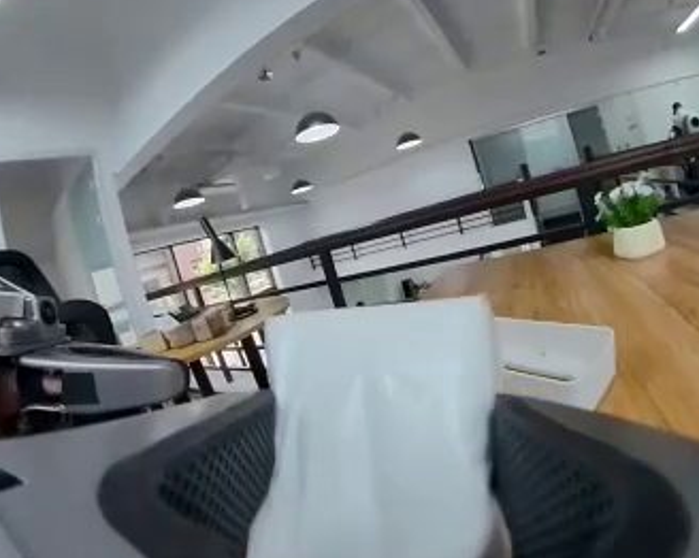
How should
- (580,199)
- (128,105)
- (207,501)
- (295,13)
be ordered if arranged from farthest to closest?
(128,105), (295,13), (580,199), (207,501)

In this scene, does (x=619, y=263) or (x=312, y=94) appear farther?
(x=312, y=94)

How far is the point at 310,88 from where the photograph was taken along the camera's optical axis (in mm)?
4762

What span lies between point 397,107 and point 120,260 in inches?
236.51

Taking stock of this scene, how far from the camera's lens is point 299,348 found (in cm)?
10.9

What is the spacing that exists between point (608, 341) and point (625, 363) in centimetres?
7.4

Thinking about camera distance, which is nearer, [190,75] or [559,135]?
[190,75]

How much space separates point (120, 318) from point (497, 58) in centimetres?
736.3

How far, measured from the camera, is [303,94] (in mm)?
4954

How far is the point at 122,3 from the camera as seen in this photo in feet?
6.445

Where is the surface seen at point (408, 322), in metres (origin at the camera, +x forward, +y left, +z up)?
(0.104, -0.019, -0.014)

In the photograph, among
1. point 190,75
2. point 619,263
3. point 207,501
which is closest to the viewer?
point 207,501

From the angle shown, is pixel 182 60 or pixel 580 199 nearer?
pixel 580 199

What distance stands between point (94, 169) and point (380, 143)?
5675mm

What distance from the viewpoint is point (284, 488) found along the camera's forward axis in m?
0.097

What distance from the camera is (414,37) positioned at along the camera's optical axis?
13.463ft

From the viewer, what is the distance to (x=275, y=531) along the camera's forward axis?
8.9 centimetres

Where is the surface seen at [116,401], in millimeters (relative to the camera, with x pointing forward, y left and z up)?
(170, 139, -75)

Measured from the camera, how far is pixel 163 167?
5.652m

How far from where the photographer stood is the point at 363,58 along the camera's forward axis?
4453 mm

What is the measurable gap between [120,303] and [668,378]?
3.541 meters

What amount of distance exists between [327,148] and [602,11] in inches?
246.36

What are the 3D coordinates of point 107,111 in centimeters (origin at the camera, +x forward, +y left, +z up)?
(254.9, 241.9, 155.8)
